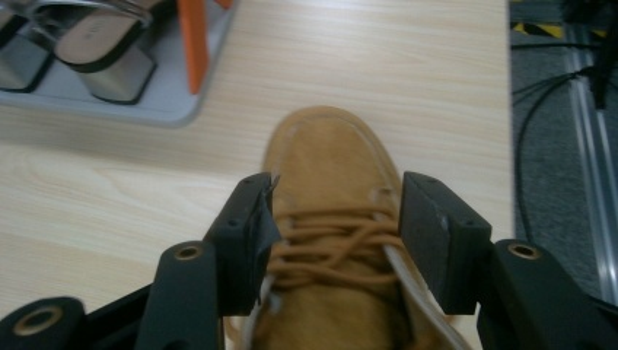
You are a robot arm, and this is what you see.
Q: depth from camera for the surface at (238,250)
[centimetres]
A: Close to 7.1 cm.
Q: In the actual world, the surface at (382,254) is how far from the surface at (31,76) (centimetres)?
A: Estimated: 36.3 cm.
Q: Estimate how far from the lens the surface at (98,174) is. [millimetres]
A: Maybe 280 mm.
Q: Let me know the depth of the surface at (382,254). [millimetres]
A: About 176 mm from the camera.
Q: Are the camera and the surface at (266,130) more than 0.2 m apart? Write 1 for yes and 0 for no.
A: 1
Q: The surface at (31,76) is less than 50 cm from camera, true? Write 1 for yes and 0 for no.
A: 1
